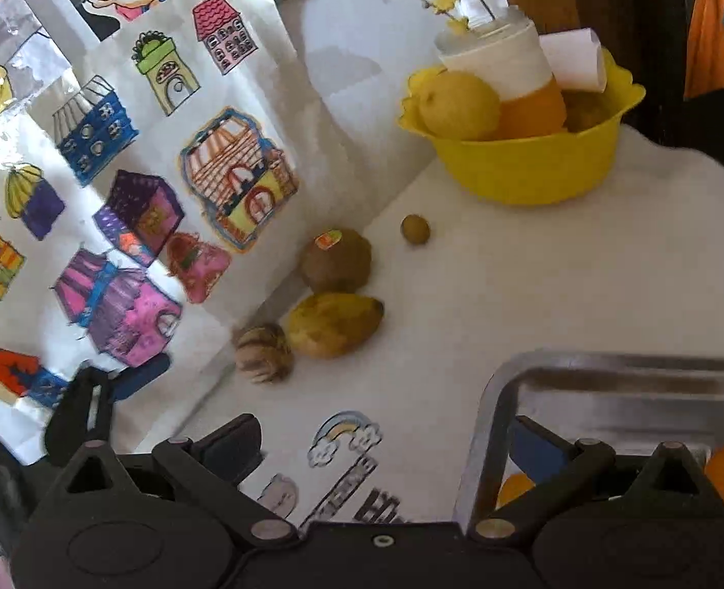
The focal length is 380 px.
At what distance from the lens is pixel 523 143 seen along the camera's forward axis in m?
0.214

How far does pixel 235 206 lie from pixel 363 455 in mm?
208

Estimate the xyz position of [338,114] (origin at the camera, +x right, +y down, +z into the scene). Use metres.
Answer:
(-0.023, -0.161, 0.317)

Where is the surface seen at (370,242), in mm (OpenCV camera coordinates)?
(8, -50, 366)

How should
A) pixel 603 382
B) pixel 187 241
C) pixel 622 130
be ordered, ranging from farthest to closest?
pixel 622 130
pixel 187 241
pixel 603 382

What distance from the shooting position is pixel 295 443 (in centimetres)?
27.0

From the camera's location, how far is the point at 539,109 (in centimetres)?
24.2

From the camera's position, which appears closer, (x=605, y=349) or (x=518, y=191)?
(x=605, y=349)

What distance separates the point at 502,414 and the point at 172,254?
254mm

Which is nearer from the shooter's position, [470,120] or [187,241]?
[470,120]

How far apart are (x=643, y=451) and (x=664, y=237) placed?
17.3cm

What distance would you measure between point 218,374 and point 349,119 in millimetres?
261

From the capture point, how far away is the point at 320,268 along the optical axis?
31.3cm

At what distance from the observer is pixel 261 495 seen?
0.830 feet

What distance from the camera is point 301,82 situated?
278 mm

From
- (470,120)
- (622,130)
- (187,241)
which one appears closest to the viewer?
(470,120)

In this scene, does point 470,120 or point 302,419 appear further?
point 302,419

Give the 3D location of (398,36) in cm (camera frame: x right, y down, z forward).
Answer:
(3.1, -25.1, 30.7)

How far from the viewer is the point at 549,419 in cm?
20.2

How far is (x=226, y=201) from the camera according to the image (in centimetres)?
27.8

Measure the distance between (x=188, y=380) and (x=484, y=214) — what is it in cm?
29.7

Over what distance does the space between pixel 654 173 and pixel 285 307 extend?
1.227 feet

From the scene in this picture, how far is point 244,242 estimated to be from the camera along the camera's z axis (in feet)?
0.981
